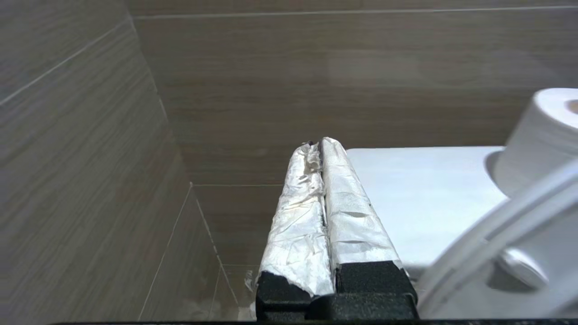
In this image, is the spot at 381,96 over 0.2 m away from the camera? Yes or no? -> yes
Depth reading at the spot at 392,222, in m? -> 0.308 m
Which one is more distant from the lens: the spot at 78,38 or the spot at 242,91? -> the spot at 242,91
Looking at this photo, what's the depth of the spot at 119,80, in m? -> 0.365 m
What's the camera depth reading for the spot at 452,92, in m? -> 0.460 m
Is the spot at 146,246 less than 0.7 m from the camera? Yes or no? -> yes
